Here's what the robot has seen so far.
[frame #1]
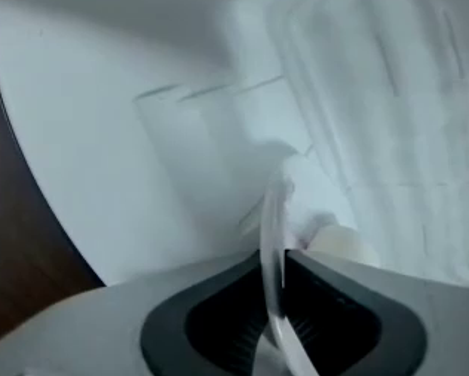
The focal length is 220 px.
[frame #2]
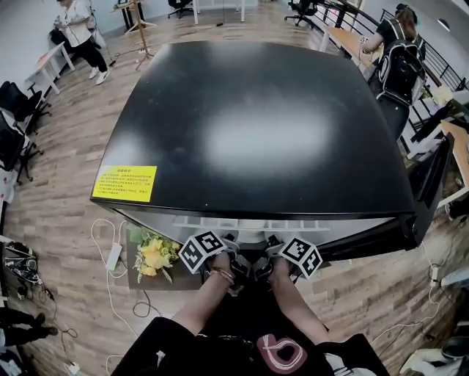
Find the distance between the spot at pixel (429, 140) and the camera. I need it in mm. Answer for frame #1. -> 150 mm
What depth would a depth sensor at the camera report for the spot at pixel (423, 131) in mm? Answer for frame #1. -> 149 mm
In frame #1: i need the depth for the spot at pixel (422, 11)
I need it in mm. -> 97 mm
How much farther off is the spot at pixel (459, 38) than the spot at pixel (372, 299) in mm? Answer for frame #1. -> 29 mm
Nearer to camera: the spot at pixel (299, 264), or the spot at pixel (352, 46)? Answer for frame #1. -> the spot at pixel (299, 264)
